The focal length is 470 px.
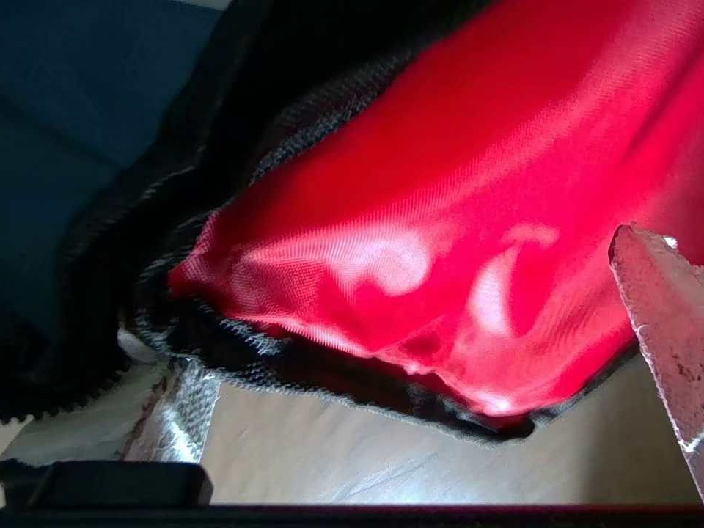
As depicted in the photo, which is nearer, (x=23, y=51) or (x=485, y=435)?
(x=23, y=51)

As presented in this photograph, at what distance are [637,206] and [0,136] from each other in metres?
0.208

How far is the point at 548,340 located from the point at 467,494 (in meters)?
0.116

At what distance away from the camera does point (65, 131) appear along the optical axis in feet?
0.485

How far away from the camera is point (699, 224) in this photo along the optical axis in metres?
0.169

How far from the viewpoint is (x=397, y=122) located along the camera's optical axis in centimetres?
13.5

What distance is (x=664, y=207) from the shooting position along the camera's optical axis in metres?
0.165

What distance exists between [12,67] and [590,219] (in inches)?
7.26

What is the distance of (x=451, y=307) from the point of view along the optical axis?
6.64 inches

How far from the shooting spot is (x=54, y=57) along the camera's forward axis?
0.458 ft

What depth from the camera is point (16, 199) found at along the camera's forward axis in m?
0.150

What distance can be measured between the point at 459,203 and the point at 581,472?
185 millimetres

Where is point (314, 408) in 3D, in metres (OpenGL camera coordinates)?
(-0.017, -0.067, -0.220)

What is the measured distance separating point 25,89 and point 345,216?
9.8 centimetres

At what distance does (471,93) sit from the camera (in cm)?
13.3

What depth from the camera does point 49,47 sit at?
0.459 feet

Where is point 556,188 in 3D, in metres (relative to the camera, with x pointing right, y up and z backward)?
(0.069, 0.026, -0.152)

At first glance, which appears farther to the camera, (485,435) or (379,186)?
(485,435)

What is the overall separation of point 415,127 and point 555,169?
0.051 metres

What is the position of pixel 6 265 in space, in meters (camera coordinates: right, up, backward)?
(-0.105, 0.000, -0.152)
